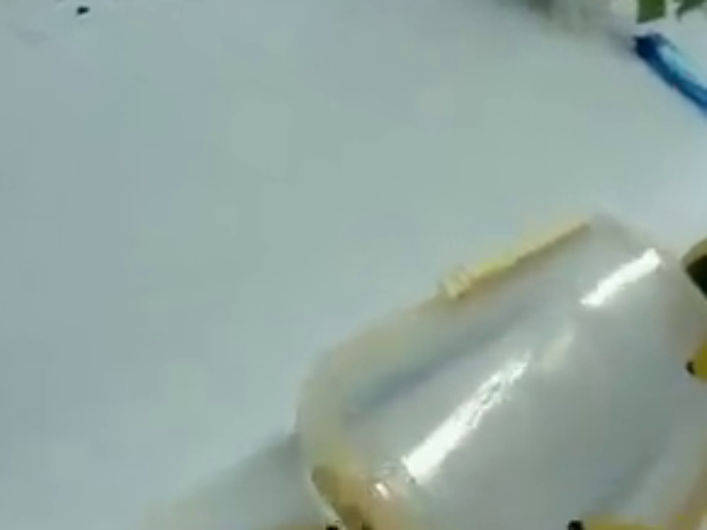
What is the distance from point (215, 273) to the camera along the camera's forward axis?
0.225 m

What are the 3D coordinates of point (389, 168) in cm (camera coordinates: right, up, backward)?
(2.0, 5.6, -29.7)

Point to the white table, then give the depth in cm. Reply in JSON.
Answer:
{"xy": [27, 239], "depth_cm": 20.7}

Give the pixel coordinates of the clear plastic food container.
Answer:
[499, 421]

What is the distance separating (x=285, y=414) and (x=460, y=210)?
6.31 inches

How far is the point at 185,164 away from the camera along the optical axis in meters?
0.258

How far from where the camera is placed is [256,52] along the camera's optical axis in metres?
0.336

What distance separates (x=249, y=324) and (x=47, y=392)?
0.091 meters

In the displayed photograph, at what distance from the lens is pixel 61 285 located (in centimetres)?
20.0

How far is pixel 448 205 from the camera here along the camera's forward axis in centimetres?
29.2

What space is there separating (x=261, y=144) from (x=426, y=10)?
0.920 feet

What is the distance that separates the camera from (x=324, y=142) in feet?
0.973

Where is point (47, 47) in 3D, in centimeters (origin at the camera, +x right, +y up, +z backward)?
(-21.8, 14.7, -28.7)

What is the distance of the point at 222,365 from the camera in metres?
0.200

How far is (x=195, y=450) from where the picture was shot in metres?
0.177

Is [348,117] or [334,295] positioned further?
[348,117]

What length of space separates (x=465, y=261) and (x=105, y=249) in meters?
0.181

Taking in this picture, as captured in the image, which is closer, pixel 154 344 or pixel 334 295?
pixel 154 344
